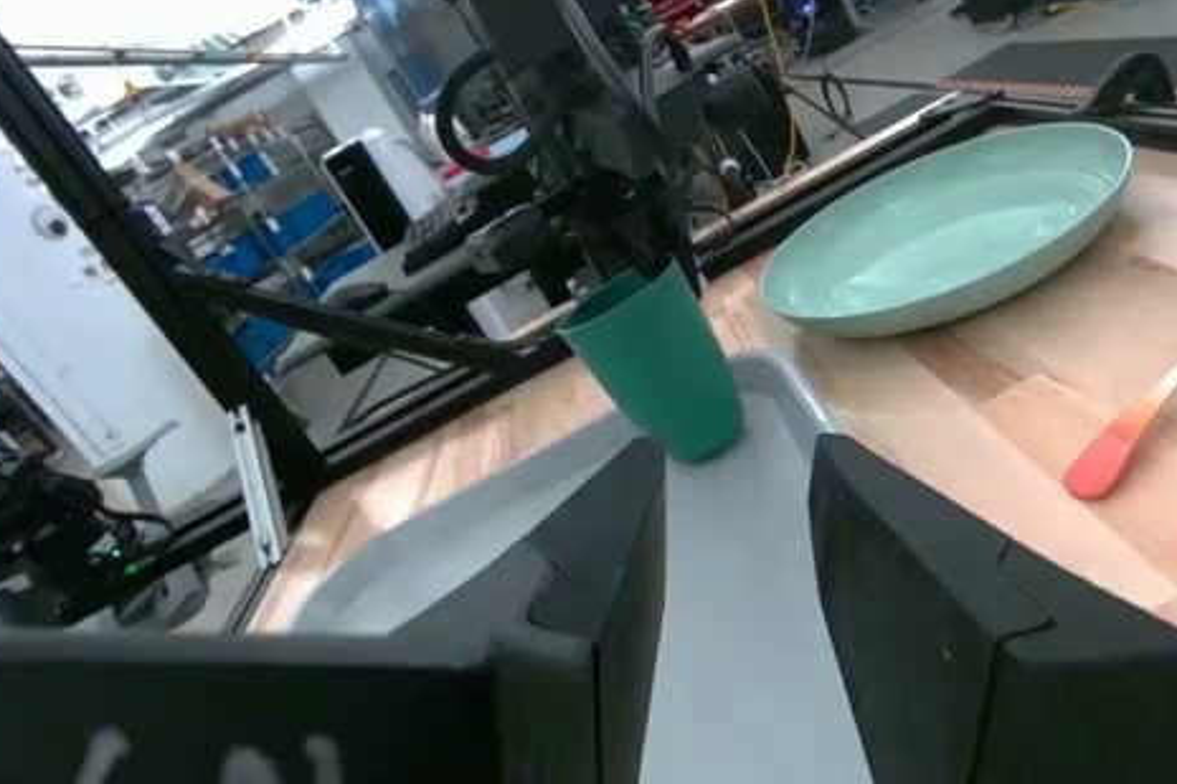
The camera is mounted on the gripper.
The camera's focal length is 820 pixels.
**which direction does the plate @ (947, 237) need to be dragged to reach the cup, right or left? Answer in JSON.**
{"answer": "left"}

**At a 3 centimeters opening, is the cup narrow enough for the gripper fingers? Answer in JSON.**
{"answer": false}

